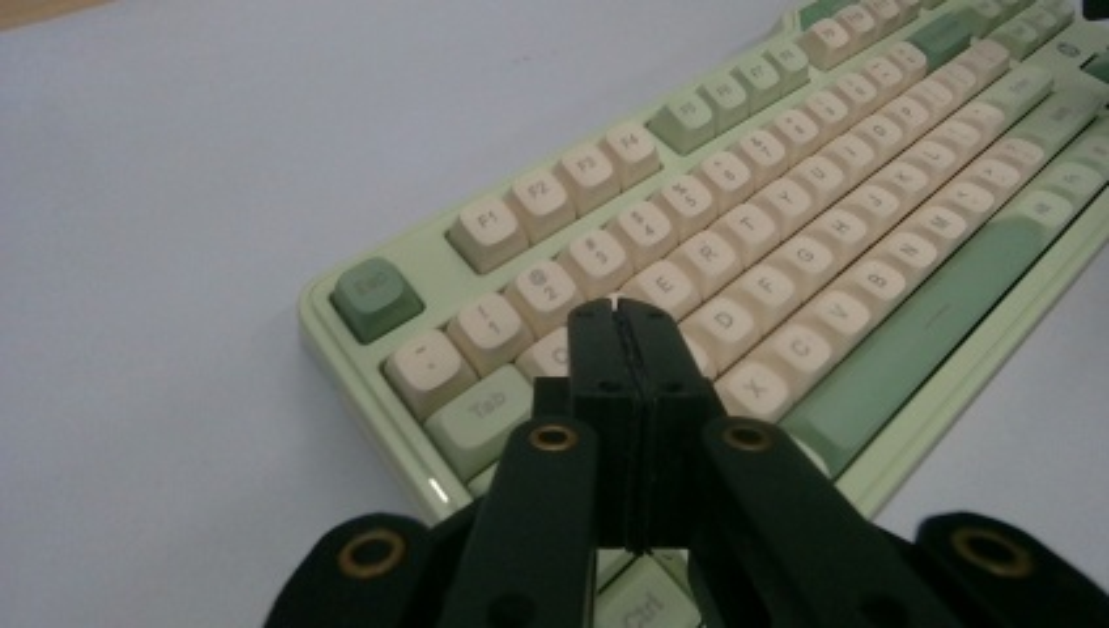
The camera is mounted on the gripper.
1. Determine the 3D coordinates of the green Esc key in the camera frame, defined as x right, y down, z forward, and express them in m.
(-0.047, -0.004, 0.148)
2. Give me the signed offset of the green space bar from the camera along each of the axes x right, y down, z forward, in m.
(0.075, 0.023, 0.144)
